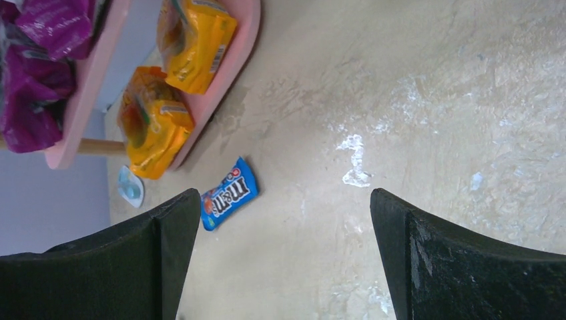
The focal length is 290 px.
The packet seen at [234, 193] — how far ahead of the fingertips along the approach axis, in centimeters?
15.0
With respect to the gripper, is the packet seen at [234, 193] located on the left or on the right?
left
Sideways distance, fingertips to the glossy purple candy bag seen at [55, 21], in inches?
9.4 to the left
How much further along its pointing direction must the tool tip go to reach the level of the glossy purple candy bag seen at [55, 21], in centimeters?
21.8
